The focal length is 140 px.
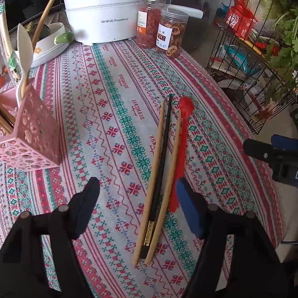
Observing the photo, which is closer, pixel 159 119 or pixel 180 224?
pixel 180 224

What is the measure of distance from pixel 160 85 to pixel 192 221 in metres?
0.231

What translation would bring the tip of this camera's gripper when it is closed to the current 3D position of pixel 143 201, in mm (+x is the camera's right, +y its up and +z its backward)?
(6, -33, -34)

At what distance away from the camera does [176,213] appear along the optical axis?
16.2 cm

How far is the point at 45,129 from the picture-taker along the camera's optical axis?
0.443 ft

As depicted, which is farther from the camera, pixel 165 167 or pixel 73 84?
pixel 73 84

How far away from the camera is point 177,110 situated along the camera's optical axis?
22.3 centimetres

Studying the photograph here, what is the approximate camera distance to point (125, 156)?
0.183 meters

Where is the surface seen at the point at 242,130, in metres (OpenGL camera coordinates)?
(0.171, 0.032, -0.216)

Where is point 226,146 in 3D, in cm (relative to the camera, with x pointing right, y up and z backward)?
(12.7, 0.3, -20.6)

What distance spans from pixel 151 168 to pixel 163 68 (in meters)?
0.210

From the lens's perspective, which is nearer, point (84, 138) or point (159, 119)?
point (84, 138)

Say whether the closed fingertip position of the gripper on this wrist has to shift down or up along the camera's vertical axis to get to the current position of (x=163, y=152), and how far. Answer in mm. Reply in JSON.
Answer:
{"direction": "up", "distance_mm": 26}

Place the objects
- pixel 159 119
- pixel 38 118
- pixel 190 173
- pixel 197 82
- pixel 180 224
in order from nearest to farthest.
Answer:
pixel 38 118
pixel 180 224
pixel 190 173
pixel 159 119
pixel 197 82

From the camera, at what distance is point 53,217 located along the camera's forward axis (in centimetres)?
5.9

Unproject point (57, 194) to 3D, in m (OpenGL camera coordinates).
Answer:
(-0.119, -0.061, -0.151)

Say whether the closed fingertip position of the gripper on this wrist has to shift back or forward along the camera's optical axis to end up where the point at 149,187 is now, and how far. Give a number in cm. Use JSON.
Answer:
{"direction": "forward", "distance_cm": 3.7}

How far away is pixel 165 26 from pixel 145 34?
0.065m

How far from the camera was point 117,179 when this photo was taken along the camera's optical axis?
17.1 cm

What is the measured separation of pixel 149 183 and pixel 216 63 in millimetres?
452

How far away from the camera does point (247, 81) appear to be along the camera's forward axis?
30.6cm

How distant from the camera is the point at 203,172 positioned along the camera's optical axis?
18.7 cm

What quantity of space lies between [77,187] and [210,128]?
0.218 meters

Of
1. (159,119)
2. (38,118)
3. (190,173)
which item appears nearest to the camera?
(38,118)

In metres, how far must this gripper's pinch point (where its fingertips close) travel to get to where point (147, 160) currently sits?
0.057

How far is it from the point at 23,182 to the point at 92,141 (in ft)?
0.435

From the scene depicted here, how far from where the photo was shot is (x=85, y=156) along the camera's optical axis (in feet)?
0.577
